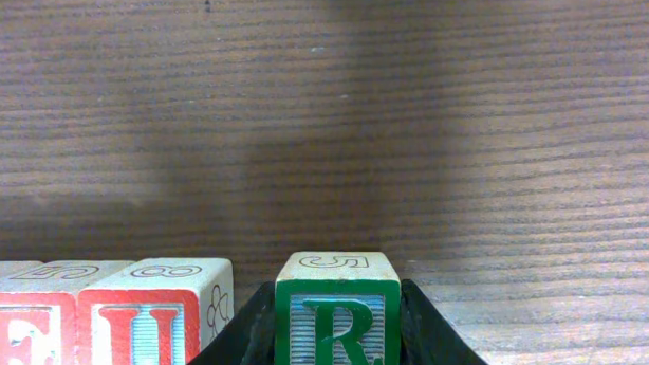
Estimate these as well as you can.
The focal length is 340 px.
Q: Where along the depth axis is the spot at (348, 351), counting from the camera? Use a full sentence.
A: Seen from the camera, the spot at (348, 351) lies at a depth of 7.7 cm.
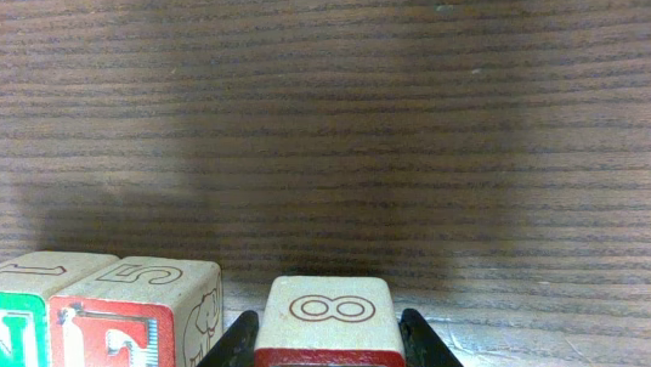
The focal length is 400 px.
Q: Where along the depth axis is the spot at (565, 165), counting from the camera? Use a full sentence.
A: Seen from the camera, the spot at (565, 165) lies at a depth of 10.0 cm.
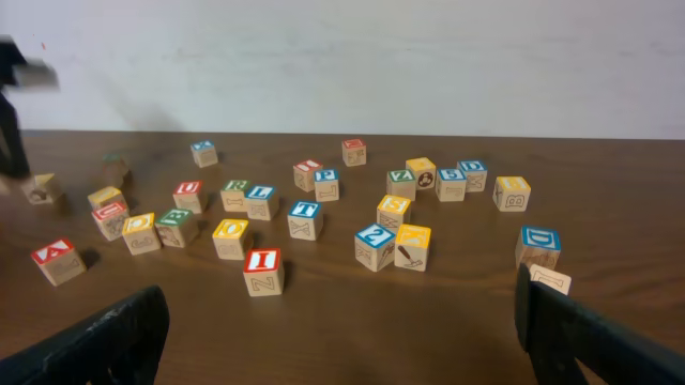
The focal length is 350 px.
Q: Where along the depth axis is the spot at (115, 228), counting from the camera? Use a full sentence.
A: Seen from the camera, the spot at (115, 228) lies at a depth of 39.4 cm.
